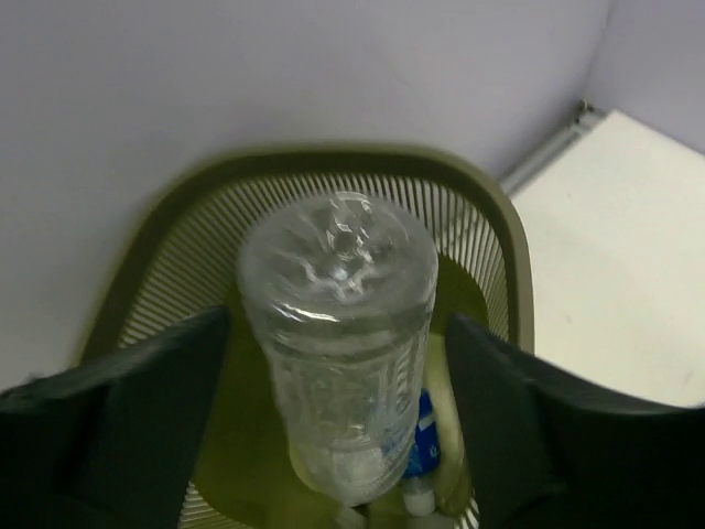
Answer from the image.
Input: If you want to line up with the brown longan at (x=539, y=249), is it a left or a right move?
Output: I don't see any brown longan in this image.
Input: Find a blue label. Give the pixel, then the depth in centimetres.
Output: (x=424, y=435), 41.5 centimetres
